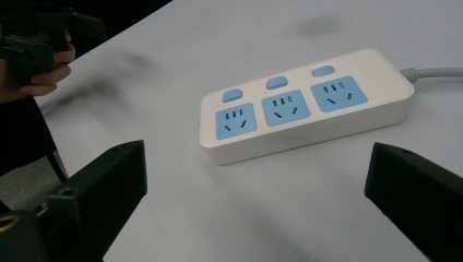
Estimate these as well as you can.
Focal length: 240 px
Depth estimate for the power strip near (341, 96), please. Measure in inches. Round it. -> Approximately 7 inches.
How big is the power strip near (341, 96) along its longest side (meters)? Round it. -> My estimate is 0.17 meters.
